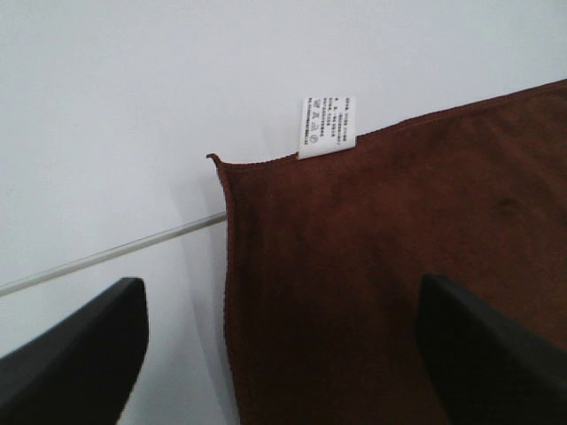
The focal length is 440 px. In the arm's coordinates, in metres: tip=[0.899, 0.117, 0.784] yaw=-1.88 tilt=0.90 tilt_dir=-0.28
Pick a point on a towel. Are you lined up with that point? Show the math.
Towel: at (372, 266)
Where the gripper would land, going straight down: (282, 351)
Gap right in the picture ~ 0.038 m
Gap up in the picture ~ 0.035 m
Picture right, in the arm's axes = (cos(yaw), sin(yaw)) = (cos(-1.88), sin(-1.88)) = (-0.304, -0.953)
Picture up, in the arm's axes = (-sin(yaw), cos(yaw)) = (0.953, -0.304)
Move = gap right * picture right + gap up * picture up = 0.038 * (-0.304, -0.953) + 0.035 * (0.953, -0.304) = (0.022, -0.047) m
New position = tip + move = (0.899, 0.117) + (0.022, -0.047) = (0.921, 0.070) m
Distance to move = sqrt(0.022**2 + (-0.047)**2) = 0.052 m
Lined up (within 0.02 m)? 0.052 >= 0.02, so no
